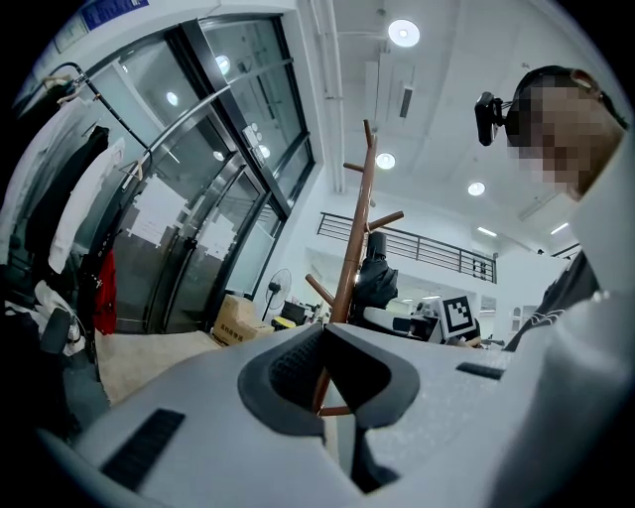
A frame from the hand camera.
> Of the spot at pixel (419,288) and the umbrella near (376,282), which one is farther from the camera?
spot at pixel (419,288)
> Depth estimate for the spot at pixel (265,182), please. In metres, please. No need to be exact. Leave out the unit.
2.2
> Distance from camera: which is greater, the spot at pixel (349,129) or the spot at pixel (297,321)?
spot at pixel (349,129)
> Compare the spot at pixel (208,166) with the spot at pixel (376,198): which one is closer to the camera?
spot at pixel (208,166)
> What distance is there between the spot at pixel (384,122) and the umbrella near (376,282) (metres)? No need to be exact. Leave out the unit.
4.4
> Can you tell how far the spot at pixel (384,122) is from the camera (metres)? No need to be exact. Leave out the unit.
2.8
